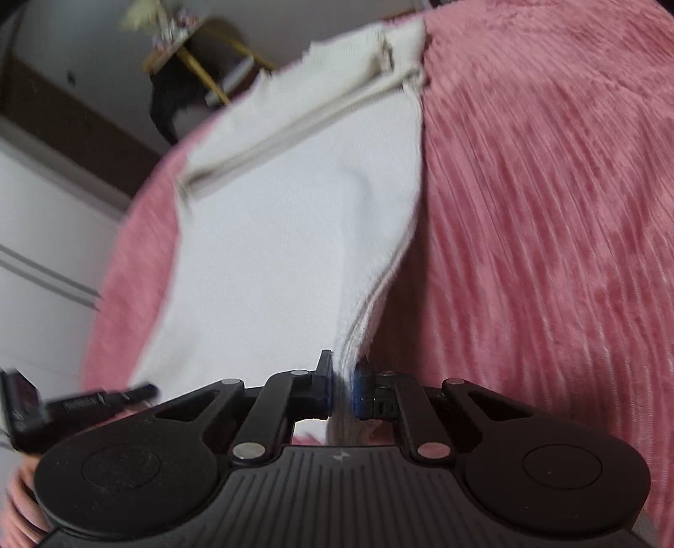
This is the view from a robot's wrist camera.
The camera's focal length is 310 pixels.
As for pixel <86, 185> and pixel <215, 102>, the farther away is pixel <86, 185>.
Pixel <246, 24> lies at roughly 1.33m from the camera.
The photo places pixel <582, 183> at a depth of 0.18m.
